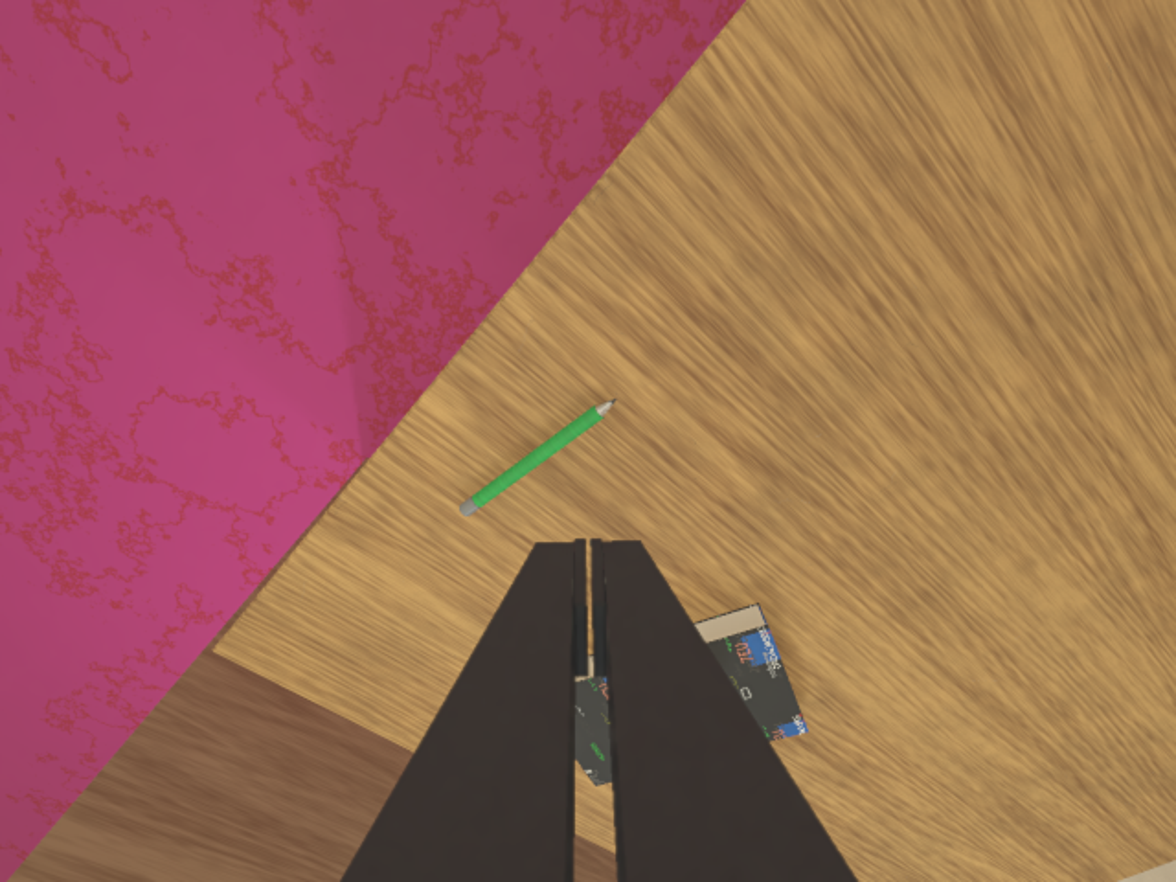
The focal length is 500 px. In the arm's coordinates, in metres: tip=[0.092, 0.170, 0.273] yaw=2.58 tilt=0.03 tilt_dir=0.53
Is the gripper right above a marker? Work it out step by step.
Marker: at (535, 458)
Going straight down, the gripper lands at: (589, 308)
Gap right in the image ≈ -0.040 m
Gap up in the image ≈ -0.105 m
Image right, in the arm's axes = (cos(yaw), sin(yaw)) = (cos(2.58), sin(2.58)) = (-0.846, 0.533)
Image up, in the arm's axes = (-sin(yaw), cos(yaw)) = (-0.533, -0.846)
Move = gap right · image right + gap up · image up = -0.040 · (-0.846, 0.533) + (-0.105) · (-0.533, -0.846) = (0.090, 0.068) m
Goal = tip + move = (0.092, 0.170) + (0.090, 0.068) = (0.182, 0.238) m
Distance to move = √(0.090² + 0.068²) = 0.113 m
Lined up (within 0.02 m)? 0.113 ≥ 0.02, so no
